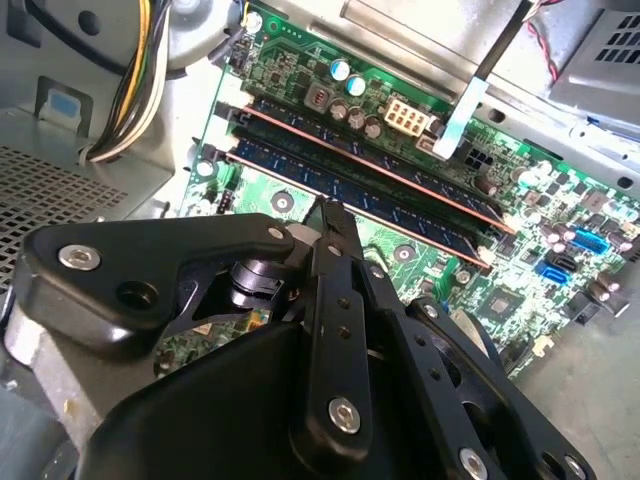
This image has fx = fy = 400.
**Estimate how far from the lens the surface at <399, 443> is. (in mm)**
71 millimetres

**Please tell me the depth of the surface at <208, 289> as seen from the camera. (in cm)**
10.6 centimetres

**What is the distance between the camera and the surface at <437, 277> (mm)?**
234 millimetres

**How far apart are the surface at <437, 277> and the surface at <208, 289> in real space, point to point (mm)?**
163 millimetres

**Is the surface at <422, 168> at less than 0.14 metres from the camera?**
nope

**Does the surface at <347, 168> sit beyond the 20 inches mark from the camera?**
nope

